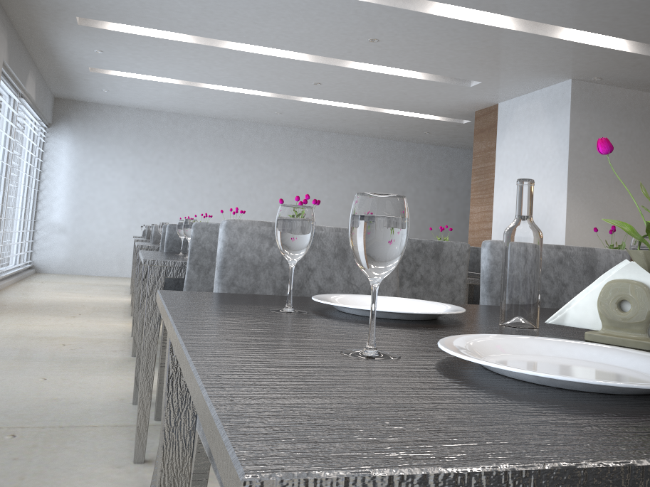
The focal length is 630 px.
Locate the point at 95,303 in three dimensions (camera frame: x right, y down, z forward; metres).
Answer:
(-2.14, 0.55, 5.95)

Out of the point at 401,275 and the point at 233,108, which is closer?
the point at 401,275

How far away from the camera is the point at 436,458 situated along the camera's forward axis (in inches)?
11.7

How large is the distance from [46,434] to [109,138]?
7545 mm

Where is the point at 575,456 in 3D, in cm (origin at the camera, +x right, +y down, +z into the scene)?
(12, 10, 31)

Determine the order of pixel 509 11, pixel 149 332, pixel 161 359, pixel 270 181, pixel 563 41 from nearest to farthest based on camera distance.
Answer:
pixel 149 332
pixel 161 359
pixel 509 11
pixel 563 41
pixel 270 181

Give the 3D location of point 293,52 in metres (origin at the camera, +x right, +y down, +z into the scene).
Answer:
(-0.31, -1.89, 6.07)

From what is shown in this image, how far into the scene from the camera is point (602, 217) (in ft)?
20.4

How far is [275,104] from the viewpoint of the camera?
8277 mm

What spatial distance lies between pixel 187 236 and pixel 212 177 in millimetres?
7495

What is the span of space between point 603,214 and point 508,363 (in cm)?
625

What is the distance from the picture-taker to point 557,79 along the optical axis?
20.1ft

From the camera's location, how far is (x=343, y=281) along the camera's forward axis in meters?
1.25

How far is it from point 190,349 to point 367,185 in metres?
9.89

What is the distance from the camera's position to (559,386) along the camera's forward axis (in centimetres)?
47

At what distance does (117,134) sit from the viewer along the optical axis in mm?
9136

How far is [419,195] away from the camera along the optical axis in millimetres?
10608

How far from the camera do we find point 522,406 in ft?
1.34

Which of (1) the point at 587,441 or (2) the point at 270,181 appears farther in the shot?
(2) the point at 270,181

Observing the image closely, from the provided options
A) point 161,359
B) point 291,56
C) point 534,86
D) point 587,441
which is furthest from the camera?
point 534,86

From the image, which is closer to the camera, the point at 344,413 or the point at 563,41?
the point at 344,413

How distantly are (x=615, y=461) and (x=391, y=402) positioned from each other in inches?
5.1

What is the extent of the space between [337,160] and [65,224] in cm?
422
